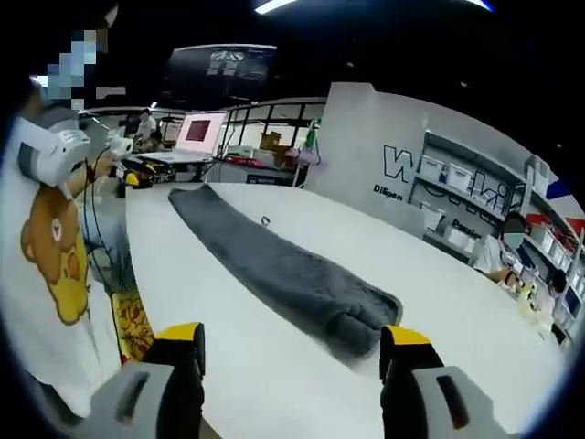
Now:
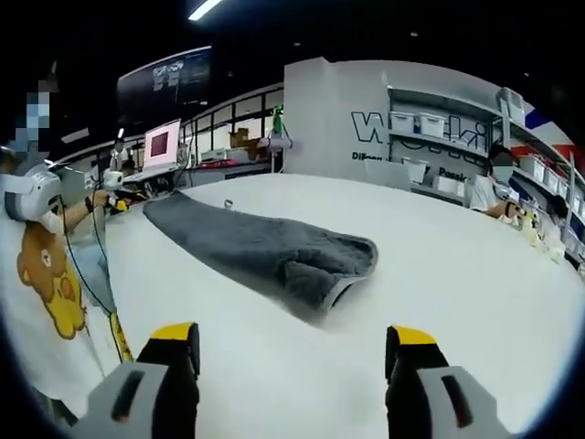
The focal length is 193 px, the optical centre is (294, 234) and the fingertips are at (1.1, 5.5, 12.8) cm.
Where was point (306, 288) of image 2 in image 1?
[354, 340]
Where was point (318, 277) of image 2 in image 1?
[365, 333]
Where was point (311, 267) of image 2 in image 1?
[359, 322]
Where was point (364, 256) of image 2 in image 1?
[390, 312]
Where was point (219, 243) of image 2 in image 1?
[263, 270]
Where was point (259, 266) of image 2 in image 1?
[311, 311]
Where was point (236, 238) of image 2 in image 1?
[278, 267]
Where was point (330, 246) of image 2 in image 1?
[365, 297]
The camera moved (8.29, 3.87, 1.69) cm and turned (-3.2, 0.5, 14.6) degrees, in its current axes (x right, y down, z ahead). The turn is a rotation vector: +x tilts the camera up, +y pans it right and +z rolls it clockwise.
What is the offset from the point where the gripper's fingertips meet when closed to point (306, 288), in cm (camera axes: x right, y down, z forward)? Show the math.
Same point in image 1: (354, 340)
Lens distortion: too large to triangulate
Estimated depth ≈ 18.0 cm
Right of the camera ≈ 1.2 cm
Down from the camera ≈ 5.2 cm
Offset = (right, down, depth) - fingertips = (1.2, 5.2, 18.0) - (1.1, 5.5, 12.8) = (0.1, -0.3, 5.2) cm
Is that point where the fingertips would close? no
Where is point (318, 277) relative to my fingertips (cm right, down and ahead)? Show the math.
Same point in image 1: (365, 333)
Lens distortion: too large to triangulate
Estimated depth ≈ 18.0 cm
Right of the camera = (x - centre x) × depth / focal length = (318 - 294) × 18.0 / 193 = 2.2 cm
Down from the camera = (y - centre y) × depth / focal length = (277 - 234) × 18.0 / 193 = 4.0 cm
Offset = (right, down, depth) - fingertips = (2.2, 4.0, 18.0) - (1.1, 5.5, 12.8) = (1.1, -1.5, 5.2) cm
Is that point where the fingertips would close? no
